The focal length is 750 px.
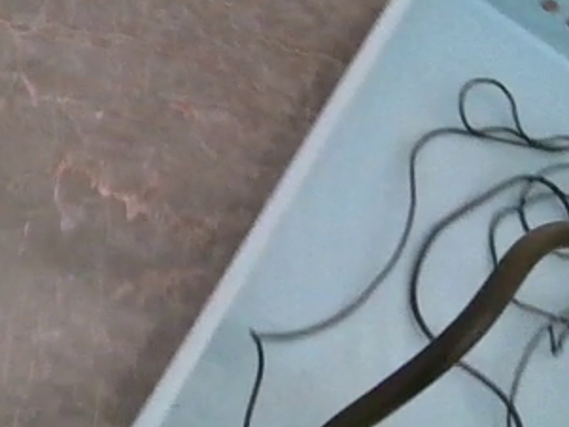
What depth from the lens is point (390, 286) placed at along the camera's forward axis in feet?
1.006

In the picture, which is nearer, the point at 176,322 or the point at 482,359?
the point at 176,322

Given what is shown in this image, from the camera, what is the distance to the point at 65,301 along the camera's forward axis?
0.271m

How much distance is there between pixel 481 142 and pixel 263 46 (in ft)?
0.350

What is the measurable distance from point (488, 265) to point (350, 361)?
7.8 cm

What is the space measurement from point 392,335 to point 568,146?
130 millimetres

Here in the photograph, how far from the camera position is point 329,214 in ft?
1.005

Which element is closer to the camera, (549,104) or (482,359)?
(482,359)

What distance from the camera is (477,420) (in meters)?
0.303

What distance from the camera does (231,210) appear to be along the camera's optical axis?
0.299 meters

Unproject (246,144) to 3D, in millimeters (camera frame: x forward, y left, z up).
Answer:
(309, 16, 29)

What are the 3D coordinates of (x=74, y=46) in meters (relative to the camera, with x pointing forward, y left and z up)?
(0.297, 0.085, 0.068)

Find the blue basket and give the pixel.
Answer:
[275,256]

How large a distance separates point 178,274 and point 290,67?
105mm

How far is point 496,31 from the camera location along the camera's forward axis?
0.357 m

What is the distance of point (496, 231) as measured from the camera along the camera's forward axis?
1.082 feet

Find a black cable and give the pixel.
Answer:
(482, 299)

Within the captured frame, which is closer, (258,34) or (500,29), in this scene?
(258,34)

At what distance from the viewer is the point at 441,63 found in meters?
0.343
